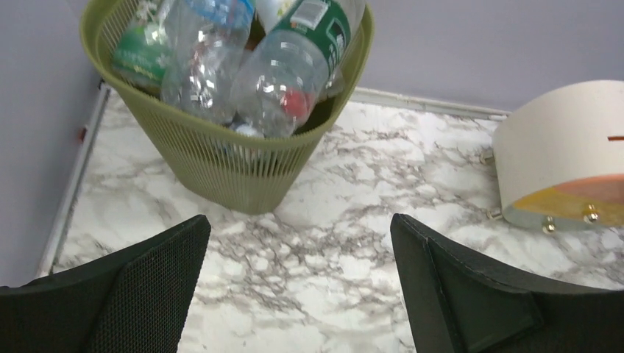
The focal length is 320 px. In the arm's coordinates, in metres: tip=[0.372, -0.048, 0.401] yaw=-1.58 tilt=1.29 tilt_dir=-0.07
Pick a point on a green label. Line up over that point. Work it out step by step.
Green label: at (315, 18)
Going straight down, the gripper lands at: (259, 289)
Gap right in the image ≈ 0.017 m
Gap up in the image ≈ 0.178 m
Image right, in the arm's axes = (cos(yaw), sin(yaw)) = (cos(-1.58), sin(-1.58)) = (-0.009, -1.000)
Image up, in the arm's axes = (-sin(yaw), cos(yaw)) = (1.000, -0.009)
Move = gap right × image right + gap up × image up = 0.017 × (-0.009, -1.000) + 0.178 × (1.000, -0.009) = (0.178, -0.019) m
New position = tip + move = (0.372, -0.048) + (0.178, -0.019) = (0.550, -0.067) m
Distance to move = √(0.178² + (-0.019)²) = 0.179 m
Lined up before moving (within 0.02 m)? 0.179 ≥ 0.02, so no
